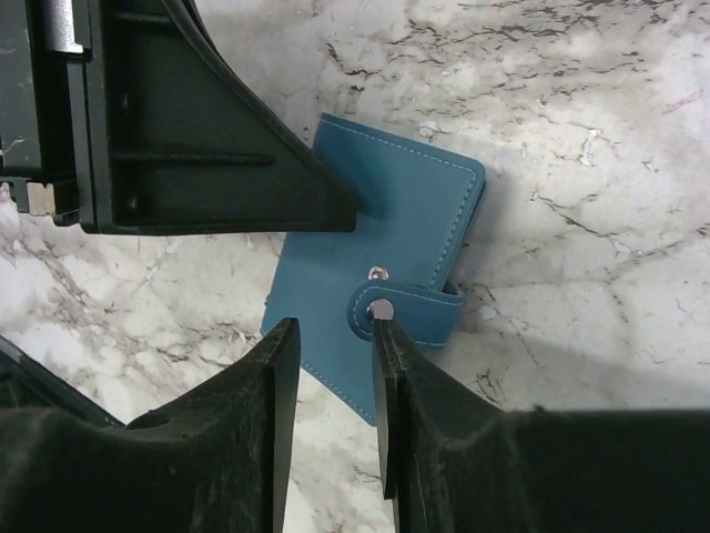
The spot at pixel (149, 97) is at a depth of 15 centimeters.
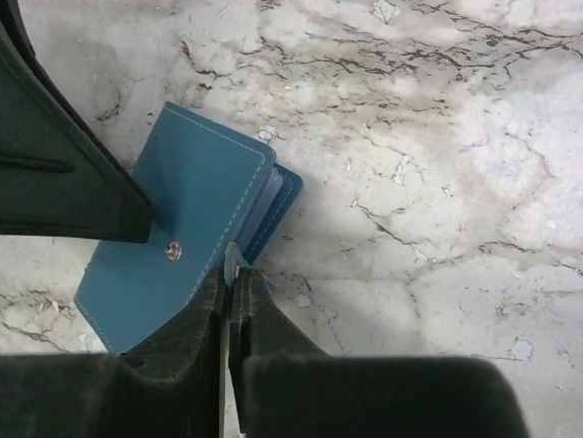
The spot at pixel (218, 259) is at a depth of 16 centimeters.
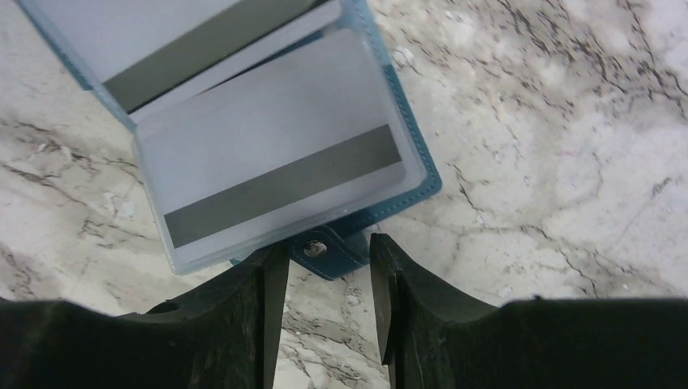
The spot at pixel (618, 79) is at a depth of 14 centimeters.
